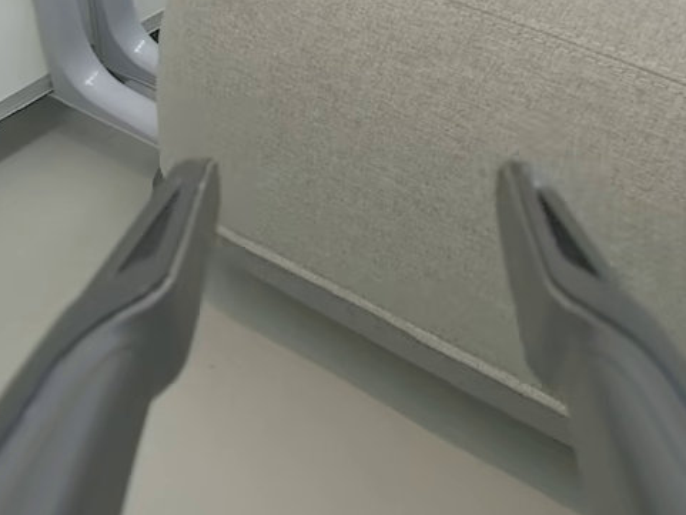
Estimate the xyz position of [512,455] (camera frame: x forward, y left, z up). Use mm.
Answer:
(550, -128, -146)

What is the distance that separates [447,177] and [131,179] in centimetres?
41.6

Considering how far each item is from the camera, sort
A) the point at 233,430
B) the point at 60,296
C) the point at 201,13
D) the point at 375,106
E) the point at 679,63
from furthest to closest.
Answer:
the point at 60,296 → the point at 233,430 → the point at 201,13 → the point at 375,106 → the point at 679,63

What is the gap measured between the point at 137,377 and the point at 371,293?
0.388m

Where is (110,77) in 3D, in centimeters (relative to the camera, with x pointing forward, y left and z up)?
(67.6, 23.2, 17.9)

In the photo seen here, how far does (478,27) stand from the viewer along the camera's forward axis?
13.37 inches

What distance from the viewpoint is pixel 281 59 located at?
387 mm

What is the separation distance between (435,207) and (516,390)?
140 millimetres

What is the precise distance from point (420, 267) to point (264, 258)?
0.411ft

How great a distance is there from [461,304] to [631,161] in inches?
5.53

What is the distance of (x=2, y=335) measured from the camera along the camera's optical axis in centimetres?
56.6

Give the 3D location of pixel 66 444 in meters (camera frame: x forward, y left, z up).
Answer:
(0.066, 0.025, -0.017)

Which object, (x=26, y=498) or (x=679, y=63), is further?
(x=679, y=63)

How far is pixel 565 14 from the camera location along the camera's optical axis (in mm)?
331

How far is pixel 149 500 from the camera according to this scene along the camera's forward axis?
19.65 inches

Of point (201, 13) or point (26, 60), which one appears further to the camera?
point (26, 60)

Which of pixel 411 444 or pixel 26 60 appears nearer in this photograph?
pixel 411 444

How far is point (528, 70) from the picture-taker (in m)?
0.333

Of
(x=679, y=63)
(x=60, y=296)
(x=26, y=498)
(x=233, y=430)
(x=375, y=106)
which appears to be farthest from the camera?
(x=60, y=296)

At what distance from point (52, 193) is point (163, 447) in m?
0.287

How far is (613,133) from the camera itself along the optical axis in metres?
0.324

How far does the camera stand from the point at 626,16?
0.326 meters

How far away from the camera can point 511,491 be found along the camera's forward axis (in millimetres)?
533
